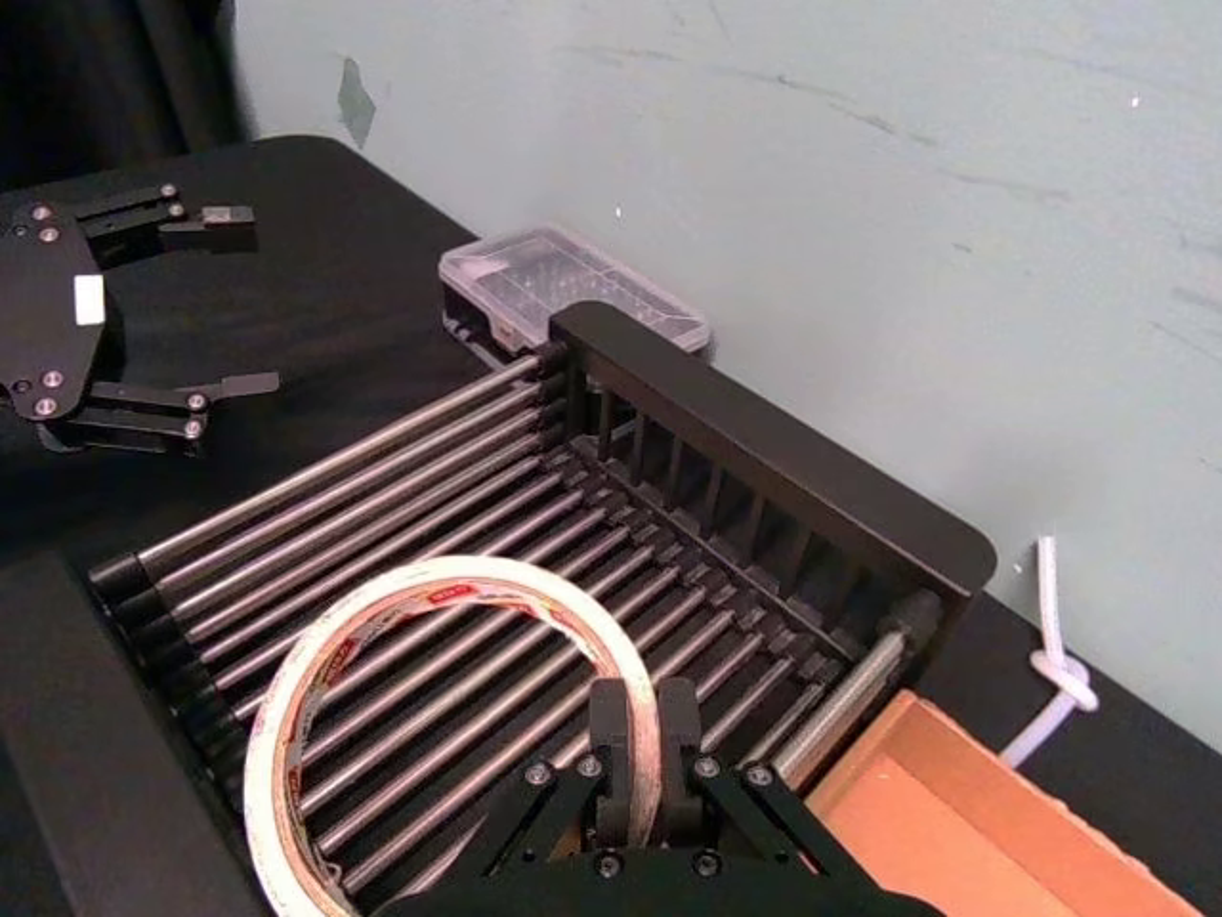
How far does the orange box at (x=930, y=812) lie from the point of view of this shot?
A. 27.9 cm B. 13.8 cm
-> A.
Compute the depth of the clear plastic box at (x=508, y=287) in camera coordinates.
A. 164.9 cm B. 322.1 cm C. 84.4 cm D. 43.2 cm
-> D.
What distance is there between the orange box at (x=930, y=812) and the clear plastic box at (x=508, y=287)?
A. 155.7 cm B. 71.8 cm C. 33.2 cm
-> C.
